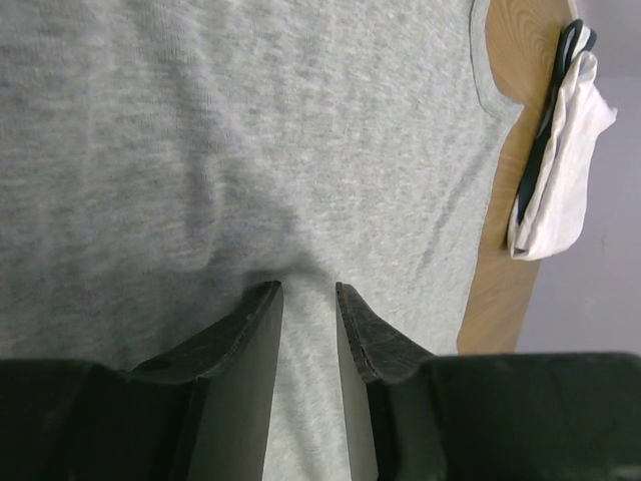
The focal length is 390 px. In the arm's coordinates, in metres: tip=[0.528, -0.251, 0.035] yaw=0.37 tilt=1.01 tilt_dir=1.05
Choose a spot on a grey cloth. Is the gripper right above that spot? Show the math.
Grey cloth: at (201, 149)
Going straight down, the gripper lands at: (289, 282)
Gap right in the image ≈ -0.035 m
Gap up in the image ≈ 0.054 m
Image right, in the arm's axes = (cos(yaw), sin(yaw)) = (cos(0.37), sin(0.37)) = (0.932, 0.362)
Image up, in the arm's axes = (-sin(yaw), cos(yaw)) = (-0.362, 0.932)
Move = gap right * image right + gap up * image up = -0.035 * (0.932, 0.362) + 0.054 * (-0.362, 0.932) = (-0.052, 0.038) m
New position = tip + move = (0.528, -0.251) + (-0.052, 0.038) = (0.476, -0.213) m
Distance to move = sqrt((-0.052)^2 + 0.038^2) = 0.064 m
Lined up (within 0.02 m)? 0.064 >= 0.02, so no
